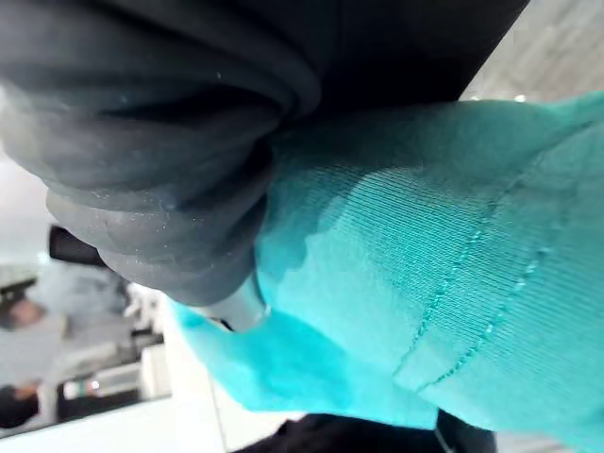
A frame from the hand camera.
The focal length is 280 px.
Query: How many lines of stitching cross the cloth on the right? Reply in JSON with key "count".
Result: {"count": 2}
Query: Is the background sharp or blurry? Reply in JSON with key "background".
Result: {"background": "blurry"}
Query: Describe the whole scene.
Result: A close-up shows bright teal fabric with stitched seams next to bunched dark grey or black material. A pale, shiny tip sticks out from the end of the dark material, near the teal fabric. Behind them is a bright, blurry room with a white surface and indistinct objects at the lower left.
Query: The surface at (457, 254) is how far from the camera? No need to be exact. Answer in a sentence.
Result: From where the picture was taken, the surface at (457, 254) is about 55 mm away.
